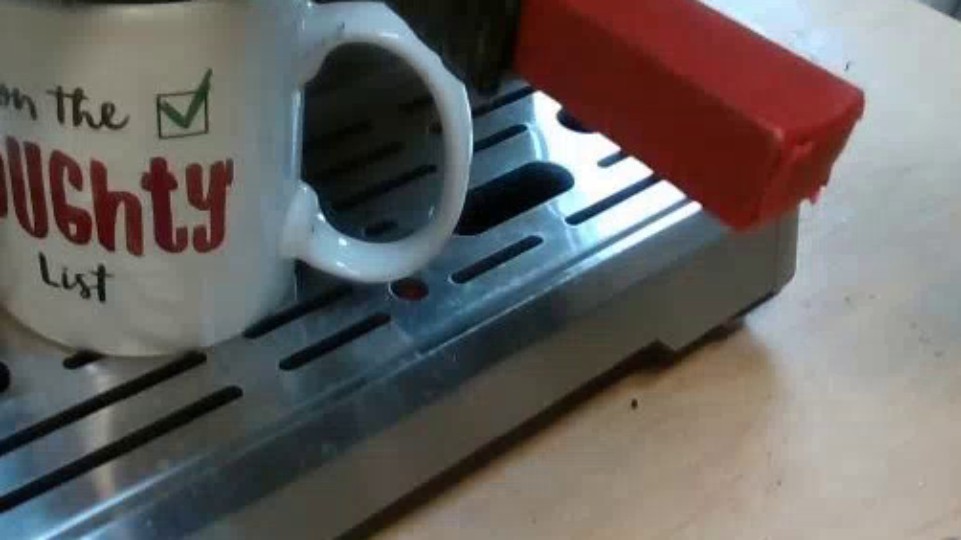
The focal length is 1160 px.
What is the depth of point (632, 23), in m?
0.156
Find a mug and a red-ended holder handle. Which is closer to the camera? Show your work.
Mug: at (129, 133), depth ≈ 24.6 cm
Red-ended holder handle: at (741, 123), depth ≈ 14.3 cm
Compare the depths: 14.3 < 24.6
Closer: red-ended holder handle
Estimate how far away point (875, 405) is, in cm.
39.9
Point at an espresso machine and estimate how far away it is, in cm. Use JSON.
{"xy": [173, 487], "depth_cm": 26.2}
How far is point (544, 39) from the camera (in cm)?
16.3
